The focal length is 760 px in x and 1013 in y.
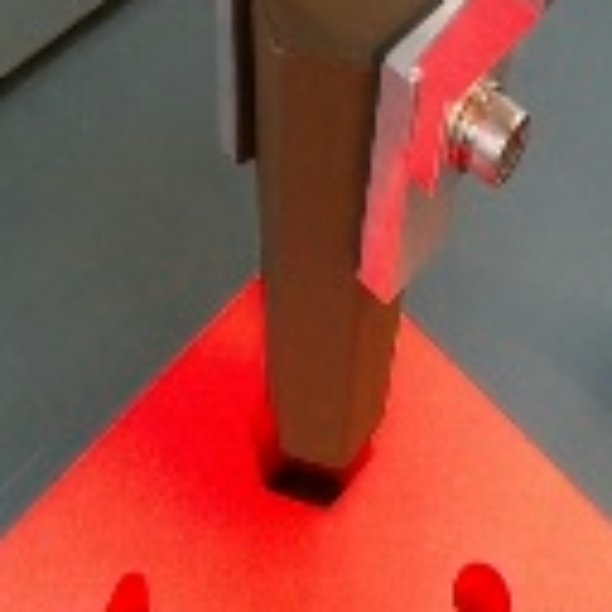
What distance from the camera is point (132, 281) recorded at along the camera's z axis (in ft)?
0.968

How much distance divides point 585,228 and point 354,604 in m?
0.184

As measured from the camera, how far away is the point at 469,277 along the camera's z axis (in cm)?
30.6

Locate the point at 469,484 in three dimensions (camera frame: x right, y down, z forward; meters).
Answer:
(0.045, 0.037, 0.210)

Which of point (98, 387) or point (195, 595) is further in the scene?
point (98, 387)

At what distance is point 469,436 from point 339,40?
0.395ft

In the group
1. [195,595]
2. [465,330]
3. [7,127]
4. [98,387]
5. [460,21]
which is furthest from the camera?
[7,127]

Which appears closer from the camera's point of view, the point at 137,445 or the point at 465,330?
the point at 137,445

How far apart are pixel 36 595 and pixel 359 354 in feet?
0.321

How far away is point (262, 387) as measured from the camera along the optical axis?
0.724 ft

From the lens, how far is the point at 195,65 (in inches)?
13.83

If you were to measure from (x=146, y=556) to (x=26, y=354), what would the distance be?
0.109m

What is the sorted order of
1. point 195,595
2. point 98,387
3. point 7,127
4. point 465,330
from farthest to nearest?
point 7,127 > point 465,330 > point 98,387 > point 195,595

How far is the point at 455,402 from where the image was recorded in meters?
0.222

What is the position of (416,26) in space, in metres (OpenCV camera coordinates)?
(0.018, -0.034, 0.123)

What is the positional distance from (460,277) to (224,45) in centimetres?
18.6

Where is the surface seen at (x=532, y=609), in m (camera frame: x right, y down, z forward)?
(0.059, 0.059, 0.196)

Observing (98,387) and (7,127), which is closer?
(98,387)

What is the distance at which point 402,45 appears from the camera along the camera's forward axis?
0.120 metres

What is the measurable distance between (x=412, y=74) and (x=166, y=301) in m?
0.193

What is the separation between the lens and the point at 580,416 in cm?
28.0

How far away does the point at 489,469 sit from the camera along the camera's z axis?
21.3cm

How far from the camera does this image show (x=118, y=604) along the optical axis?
0.195 meters
